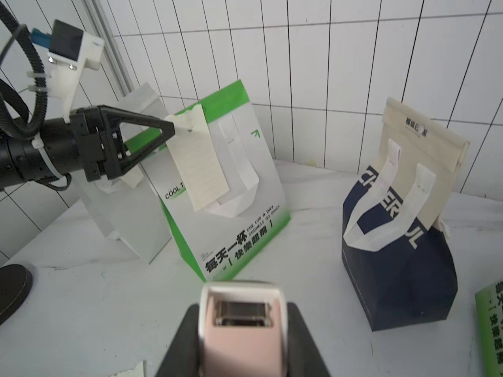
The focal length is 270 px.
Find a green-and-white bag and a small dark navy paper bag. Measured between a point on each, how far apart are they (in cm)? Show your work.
Green-and-white bag: pixel (226, 207), depth: about 40.7 cm
Small dark navy paper bag: pixel (405, 276), depth: about 30.0 cm
Difference in the image plane: about 21.8 cm
Depth difference = 40.7 - 30.0 = 10.7 cm
Straight-line distance = sqrt(difference in the image plane^2 + depth difference^2) = sqrt(21.8^2 + 10.7^2) = 24.3 cm
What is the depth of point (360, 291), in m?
0.38
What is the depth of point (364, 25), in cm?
44.7
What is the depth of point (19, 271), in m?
0.55
